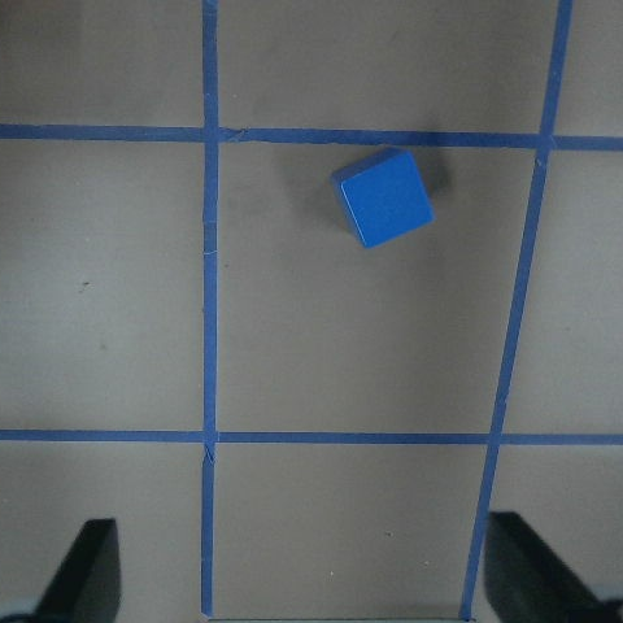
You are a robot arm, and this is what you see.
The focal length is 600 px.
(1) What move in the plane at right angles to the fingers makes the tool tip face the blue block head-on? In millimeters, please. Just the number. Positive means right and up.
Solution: (70, 109)
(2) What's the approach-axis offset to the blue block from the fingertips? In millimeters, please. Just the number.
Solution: 239
